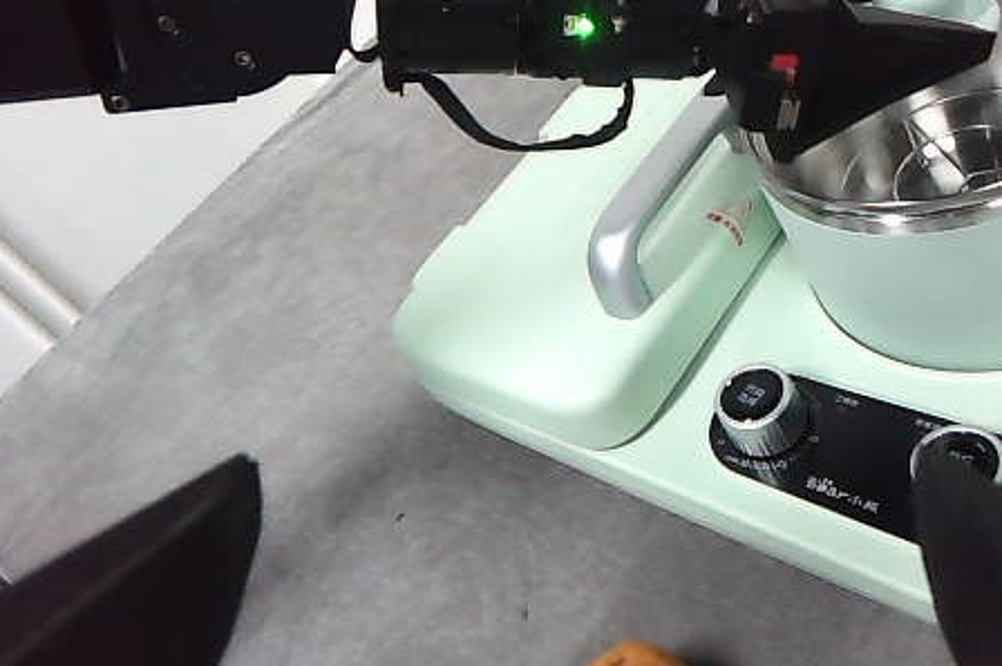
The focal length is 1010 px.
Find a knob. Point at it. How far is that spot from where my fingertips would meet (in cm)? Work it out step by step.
Where the fingertips would meet: at (594, 484), depth ≈ 12.3 cm
Knob: at (763, 414), depth ≈ 39.7 cm
Ahead = object depth − fingertip depth = 39.7 − 12.3 = 27.4 cm
Right of the fingertips ≈ 6.9 cm
Down from the fingertips ≈ 3.8 cm
Total distance = √(ahead² + right² + down²) = √(27.4² + 6.9² + 3.8²) = 28.5 cm
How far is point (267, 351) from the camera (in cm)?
73.0
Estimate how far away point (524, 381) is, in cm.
45.6
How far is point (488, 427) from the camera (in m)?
0.522
